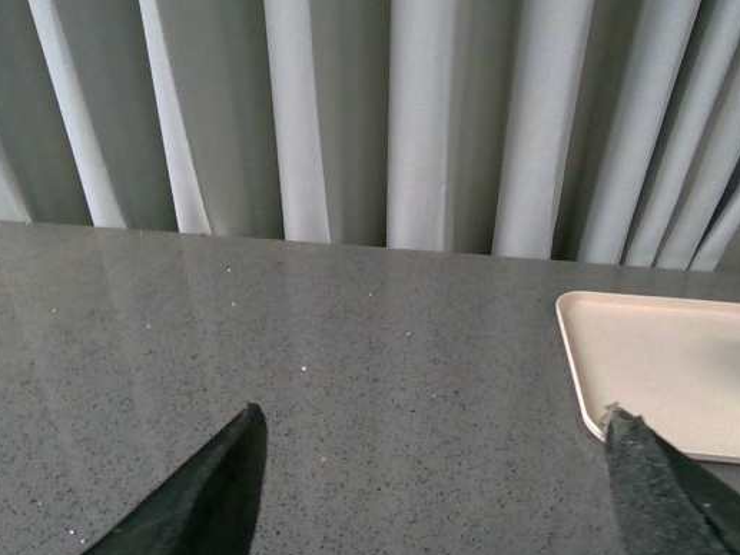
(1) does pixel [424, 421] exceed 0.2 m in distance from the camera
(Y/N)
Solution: Y.
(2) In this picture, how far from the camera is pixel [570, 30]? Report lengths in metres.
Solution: 0.551 m.
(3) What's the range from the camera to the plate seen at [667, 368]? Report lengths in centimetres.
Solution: 49.9 cm.
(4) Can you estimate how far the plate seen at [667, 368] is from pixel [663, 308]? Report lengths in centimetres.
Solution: 10.6 cm.
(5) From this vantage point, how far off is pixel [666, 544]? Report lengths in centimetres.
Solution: 7.7 cm.
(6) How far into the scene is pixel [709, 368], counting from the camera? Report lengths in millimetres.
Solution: 500 mm.
